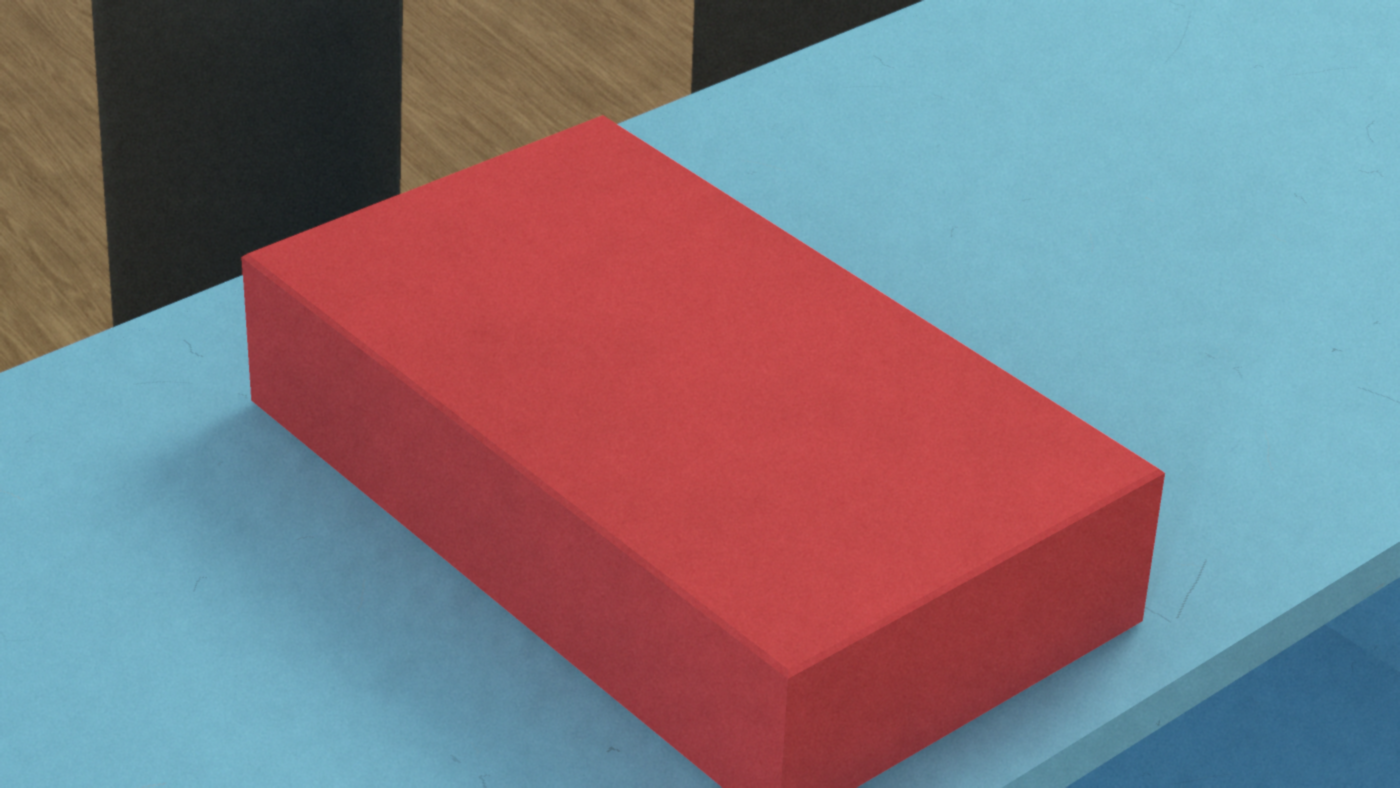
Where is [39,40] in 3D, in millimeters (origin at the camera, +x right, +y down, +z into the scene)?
(-648, -347, 2939)

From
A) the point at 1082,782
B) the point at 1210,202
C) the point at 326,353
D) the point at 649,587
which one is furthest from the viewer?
the point at 1082,782

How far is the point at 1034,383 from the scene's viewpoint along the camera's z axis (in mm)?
556

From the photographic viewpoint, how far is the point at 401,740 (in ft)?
1.542

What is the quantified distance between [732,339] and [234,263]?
1.116ft

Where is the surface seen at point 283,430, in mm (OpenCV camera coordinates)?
(-75, 7, 536)

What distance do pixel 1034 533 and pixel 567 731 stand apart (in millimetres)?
80

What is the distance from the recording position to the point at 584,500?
0.469 meters

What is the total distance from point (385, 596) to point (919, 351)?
99 mm

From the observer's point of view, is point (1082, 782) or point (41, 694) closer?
point (41, 694)

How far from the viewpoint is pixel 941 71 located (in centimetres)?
65.2

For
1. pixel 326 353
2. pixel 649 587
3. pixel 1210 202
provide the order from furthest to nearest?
pixel 1210 202 → pixel 326 353 → pixel 649 587

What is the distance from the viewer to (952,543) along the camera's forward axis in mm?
463

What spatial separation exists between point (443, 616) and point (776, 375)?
0.068 m

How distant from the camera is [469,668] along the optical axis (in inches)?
19.07

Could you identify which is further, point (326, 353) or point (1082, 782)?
point (1082, 782)

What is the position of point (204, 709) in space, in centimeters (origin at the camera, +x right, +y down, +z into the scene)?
(-7.9, 5.0, 47.4)

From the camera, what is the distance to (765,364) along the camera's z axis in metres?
0.501

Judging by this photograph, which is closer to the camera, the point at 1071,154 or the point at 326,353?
the point at 326,353

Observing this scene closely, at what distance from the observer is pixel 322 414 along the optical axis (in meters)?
0.522

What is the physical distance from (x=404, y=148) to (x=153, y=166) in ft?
6.554

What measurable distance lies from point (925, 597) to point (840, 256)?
14.9 cm

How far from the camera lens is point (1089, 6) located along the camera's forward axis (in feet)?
2.226
